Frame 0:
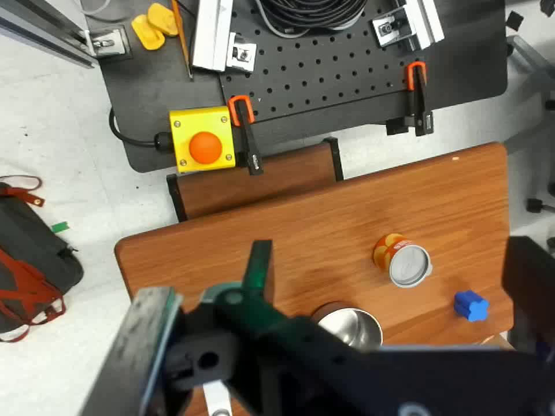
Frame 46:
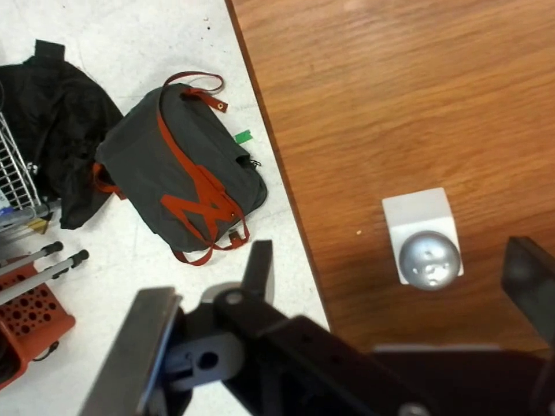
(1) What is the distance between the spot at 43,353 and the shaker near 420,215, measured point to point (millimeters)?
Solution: 1456 millimetres
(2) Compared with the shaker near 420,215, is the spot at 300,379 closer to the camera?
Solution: Yes
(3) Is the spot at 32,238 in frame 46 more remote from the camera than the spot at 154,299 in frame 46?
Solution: Yes
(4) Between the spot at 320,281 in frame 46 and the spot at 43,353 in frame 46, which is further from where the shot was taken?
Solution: The spot at 43,353 in frame 46
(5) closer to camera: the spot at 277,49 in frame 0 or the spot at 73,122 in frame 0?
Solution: The spot at 277,49 in frame 0
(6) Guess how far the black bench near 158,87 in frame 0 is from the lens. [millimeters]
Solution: 563 millimetres
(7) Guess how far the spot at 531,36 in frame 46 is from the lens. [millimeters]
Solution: 220 millimetres
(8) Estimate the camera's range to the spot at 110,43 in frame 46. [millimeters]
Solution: 1084 millimetres
